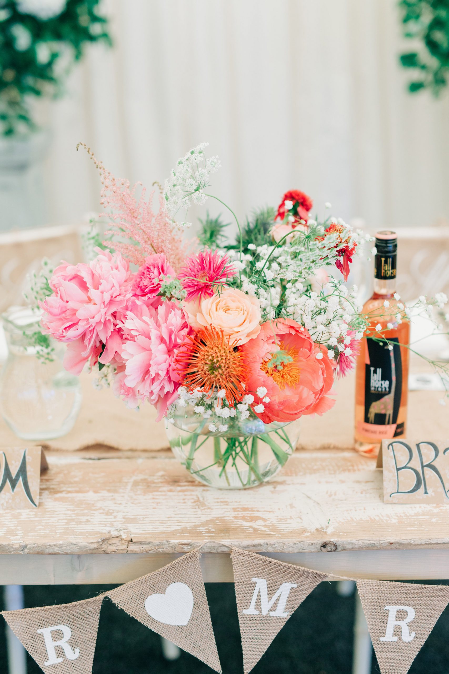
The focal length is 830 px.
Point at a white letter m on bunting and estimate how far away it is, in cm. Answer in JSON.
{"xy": [272, 601], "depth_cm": 96.3}
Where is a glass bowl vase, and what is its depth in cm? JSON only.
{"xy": [230, 448], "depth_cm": 101.8}
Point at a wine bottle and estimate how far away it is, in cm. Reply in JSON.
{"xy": [383, 356], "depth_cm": 108.0}
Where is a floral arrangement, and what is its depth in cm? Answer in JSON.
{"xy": [211, 305], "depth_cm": 87.3}
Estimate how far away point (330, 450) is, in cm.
117.8
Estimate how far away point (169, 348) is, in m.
0.875
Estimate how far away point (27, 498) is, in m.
1.036
